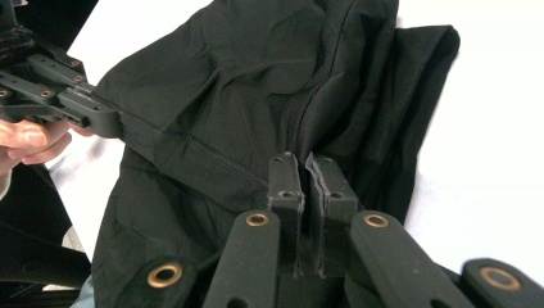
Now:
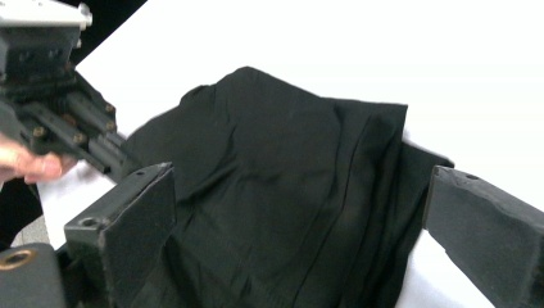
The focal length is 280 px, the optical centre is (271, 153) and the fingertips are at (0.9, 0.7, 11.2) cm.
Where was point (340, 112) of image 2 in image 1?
[322, 2]
